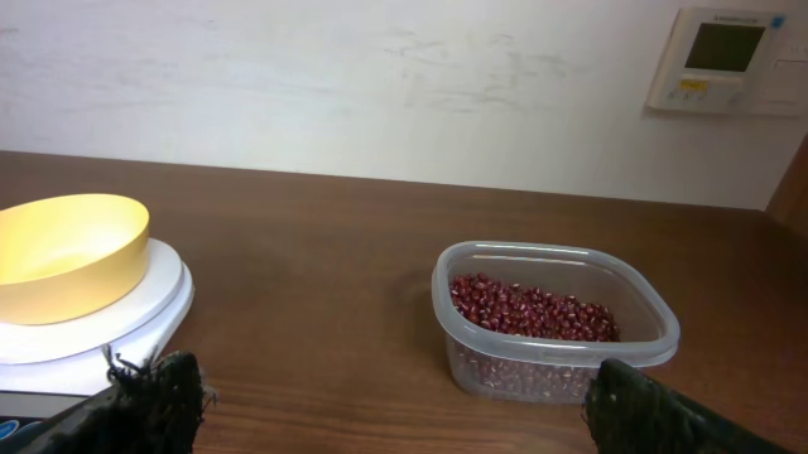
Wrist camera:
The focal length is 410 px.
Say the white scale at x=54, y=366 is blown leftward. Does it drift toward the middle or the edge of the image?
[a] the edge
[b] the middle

[a]

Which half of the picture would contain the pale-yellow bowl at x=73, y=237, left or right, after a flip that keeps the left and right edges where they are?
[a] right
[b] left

[b]

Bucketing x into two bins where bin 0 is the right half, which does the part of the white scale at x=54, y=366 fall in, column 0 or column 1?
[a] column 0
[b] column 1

[b]

